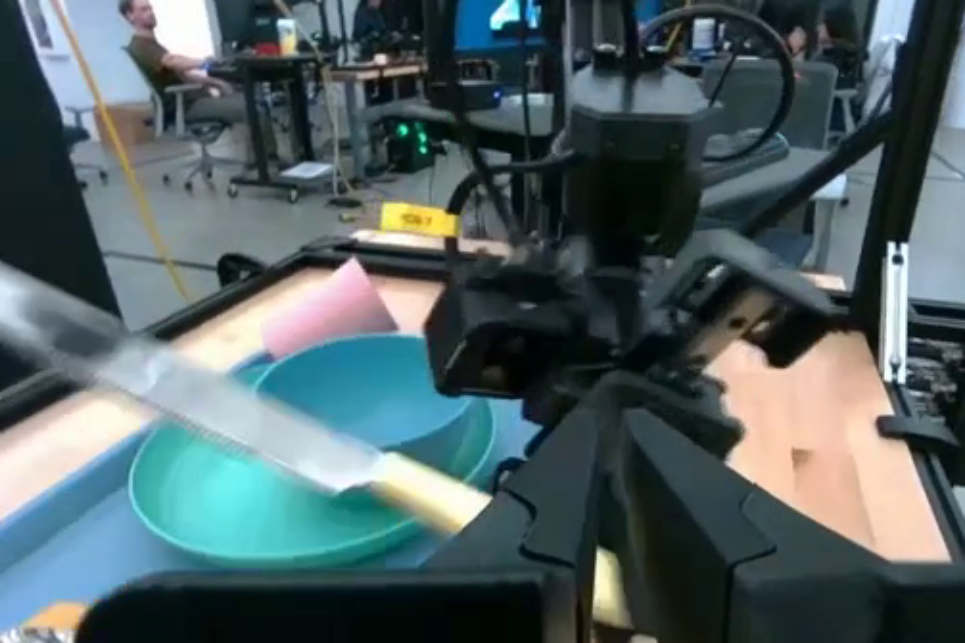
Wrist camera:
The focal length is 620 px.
hand lateral shift for the table knife at (x=175, y=402):
Left 4.1 inches
fingertip advance needed to reach the table knife at (x=175, y=402):
1.6 inches
